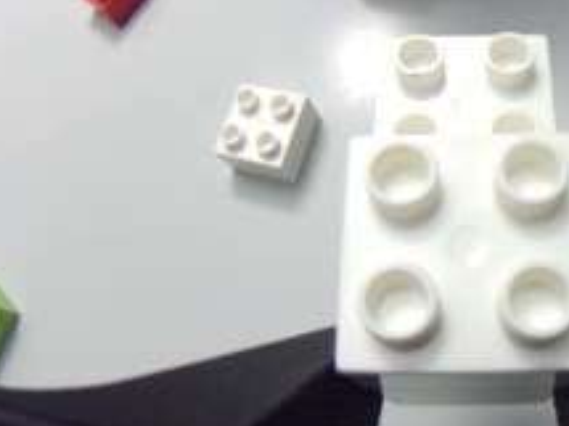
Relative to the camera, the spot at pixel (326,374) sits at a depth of seven centimetres.
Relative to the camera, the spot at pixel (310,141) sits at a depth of twenty-five centimetres.
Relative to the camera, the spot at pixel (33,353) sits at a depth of twenty-seven centimetres.
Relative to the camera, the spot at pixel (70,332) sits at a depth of twenty-seven centimetres.
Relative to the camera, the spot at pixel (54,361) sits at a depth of twenty-six centimetres.
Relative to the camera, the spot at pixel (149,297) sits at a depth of twenty-five centimetres.
